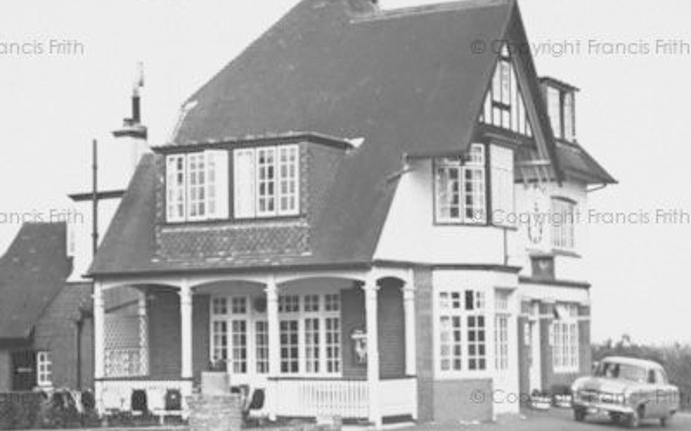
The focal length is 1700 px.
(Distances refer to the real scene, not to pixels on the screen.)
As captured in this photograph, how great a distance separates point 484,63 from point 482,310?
565cm

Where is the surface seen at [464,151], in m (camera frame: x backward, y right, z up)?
(-36.78, 2.58, 1.39)

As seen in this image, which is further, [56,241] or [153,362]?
[56,241]

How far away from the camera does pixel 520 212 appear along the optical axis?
139ft

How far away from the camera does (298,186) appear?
3746cm

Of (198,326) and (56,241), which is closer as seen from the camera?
(198,326)

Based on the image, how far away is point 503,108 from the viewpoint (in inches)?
1582

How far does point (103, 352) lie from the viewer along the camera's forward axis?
4039 centimetres

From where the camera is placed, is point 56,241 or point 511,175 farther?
point 56,241

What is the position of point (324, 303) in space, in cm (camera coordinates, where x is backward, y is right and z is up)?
(-3853, -47, -200)

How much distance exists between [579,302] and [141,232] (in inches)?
500

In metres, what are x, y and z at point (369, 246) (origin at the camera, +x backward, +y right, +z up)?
(-35.95, 0.51, -0.66)

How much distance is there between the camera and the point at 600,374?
39.9 meters

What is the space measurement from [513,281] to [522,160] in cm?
424

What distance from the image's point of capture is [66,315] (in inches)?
1783

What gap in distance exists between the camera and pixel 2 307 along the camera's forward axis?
154 feet

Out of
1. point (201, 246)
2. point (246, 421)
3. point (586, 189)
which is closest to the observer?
point (246, 421)

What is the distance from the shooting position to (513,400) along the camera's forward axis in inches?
1546

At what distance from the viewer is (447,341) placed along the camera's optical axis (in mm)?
37739

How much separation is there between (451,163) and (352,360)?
4949 mm

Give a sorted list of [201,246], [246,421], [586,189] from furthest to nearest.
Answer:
1. [586,189]
2. [201,246]
3. [246,421]

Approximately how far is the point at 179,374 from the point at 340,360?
4207 mm

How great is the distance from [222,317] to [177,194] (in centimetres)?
333
